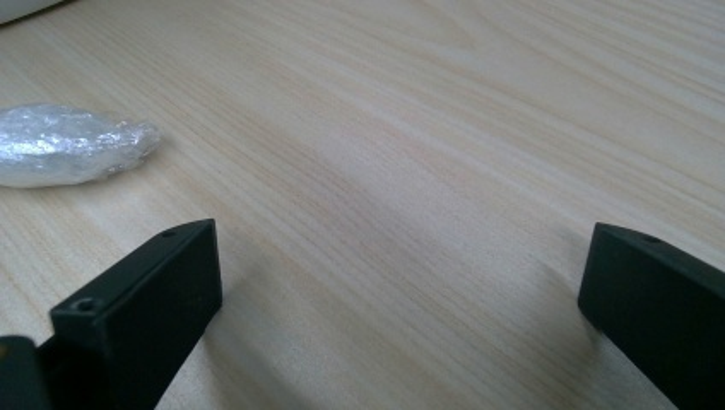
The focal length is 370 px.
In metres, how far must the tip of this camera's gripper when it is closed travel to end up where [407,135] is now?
0.030

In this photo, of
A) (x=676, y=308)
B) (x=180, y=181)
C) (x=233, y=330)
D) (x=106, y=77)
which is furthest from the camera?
(x=106, y=77)

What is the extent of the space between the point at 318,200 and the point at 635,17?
15.2 cm

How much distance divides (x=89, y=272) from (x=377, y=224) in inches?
3.05

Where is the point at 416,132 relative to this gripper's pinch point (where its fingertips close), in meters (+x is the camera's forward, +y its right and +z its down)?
(0.009, 0.009, -0.030)

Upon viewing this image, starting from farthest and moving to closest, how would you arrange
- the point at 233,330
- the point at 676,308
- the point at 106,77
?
the point at 106,77, the point at 233,330, the point at 676,308

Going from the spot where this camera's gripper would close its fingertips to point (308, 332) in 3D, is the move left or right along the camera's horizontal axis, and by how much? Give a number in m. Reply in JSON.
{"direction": "left", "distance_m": 0.022}

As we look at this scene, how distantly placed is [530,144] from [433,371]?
0.077 m

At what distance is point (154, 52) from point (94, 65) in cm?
2.1

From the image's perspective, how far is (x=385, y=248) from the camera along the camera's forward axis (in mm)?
102

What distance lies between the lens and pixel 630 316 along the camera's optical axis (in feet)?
0.231

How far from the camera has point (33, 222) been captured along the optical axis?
10.4 cm

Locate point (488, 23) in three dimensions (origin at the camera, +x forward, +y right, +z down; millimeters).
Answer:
(148, 50, -73)

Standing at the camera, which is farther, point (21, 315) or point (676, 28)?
point (676, 28)

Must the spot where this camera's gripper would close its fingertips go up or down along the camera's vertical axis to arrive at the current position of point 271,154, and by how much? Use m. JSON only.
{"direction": "up", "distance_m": 0.022}

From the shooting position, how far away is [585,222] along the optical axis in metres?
0.106

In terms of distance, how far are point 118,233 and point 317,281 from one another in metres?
0.058

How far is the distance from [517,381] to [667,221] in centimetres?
6.7

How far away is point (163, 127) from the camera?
4.75 inches

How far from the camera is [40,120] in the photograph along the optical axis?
0.104m

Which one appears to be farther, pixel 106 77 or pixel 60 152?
pixel 106 77

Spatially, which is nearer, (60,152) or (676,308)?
(676,308)

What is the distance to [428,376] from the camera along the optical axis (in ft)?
0.284

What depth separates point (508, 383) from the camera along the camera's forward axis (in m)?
0.086

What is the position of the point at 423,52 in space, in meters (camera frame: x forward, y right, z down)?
(0.139, 0.023, -0.057)

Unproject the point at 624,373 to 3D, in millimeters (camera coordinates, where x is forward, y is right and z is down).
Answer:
(87, 62, 40)

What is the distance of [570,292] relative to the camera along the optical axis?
0.316 ft
